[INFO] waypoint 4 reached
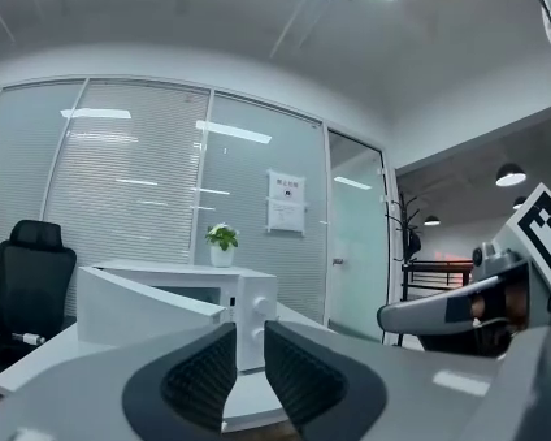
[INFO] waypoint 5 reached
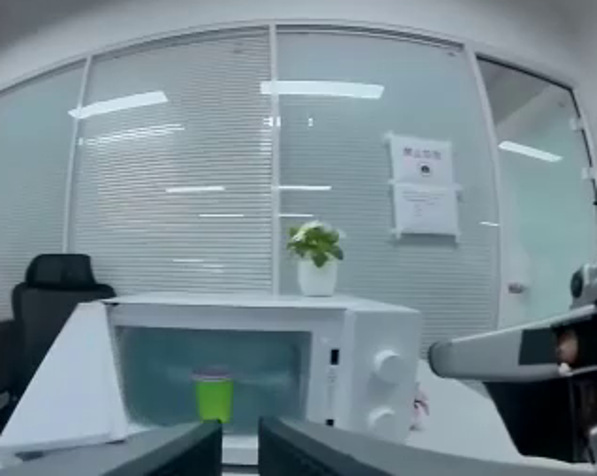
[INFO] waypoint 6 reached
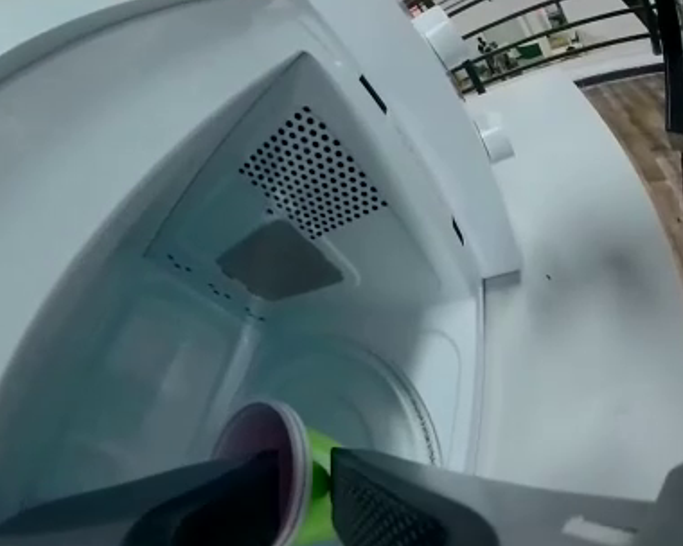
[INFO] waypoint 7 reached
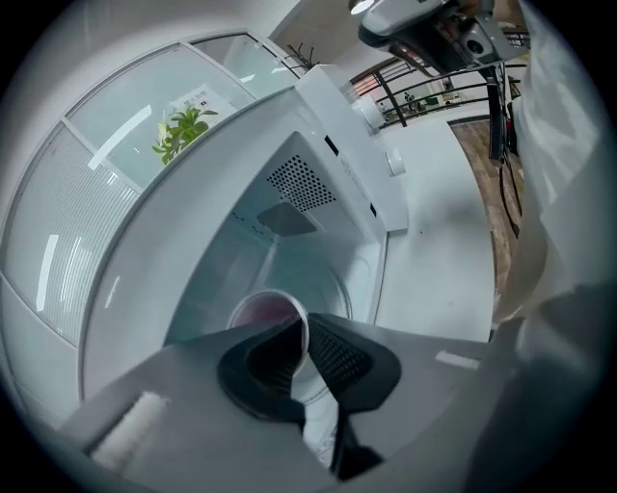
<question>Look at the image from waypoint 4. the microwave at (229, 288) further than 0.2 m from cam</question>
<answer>yes</answer>
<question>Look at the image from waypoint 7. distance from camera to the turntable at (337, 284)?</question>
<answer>0.2 m</answer>
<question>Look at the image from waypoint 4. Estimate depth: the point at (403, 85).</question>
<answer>2.2 m</answer>
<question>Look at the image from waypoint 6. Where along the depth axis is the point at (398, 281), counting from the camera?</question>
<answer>0.2 m</answer>
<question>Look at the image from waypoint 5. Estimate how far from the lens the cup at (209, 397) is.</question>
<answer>0.4 m</answer>
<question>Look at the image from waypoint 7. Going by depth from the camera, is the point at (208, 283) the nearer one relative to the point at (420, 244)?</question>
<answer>no</answer>
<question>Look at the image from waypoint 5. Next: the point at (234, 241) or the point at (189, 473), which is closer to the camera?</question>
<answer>the point at (189, 473)</answer>
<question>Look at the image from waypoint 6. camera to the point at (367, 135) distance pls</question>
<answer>0.1 m</answer>
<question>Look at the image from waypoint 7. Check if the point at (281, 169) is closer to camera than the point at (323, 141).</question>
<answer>no</answer>
